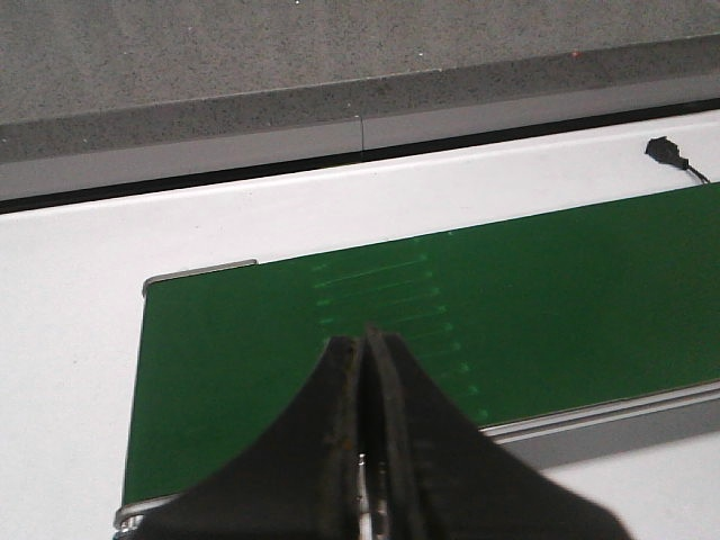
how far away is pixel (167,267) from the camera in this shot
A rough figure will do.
Its depth is about 48 cm.
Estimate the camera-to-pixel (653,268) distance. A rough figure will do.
Its depth is about 36 cm.
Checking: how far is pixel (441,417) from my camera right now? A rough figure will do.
Depth: 8 cm.
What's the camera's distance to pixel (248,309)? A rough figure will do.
Pixel (248,309) sits about 36 cm away.
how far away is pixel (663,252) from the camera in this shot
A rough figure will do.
It's roughly 37 cm from the lens.
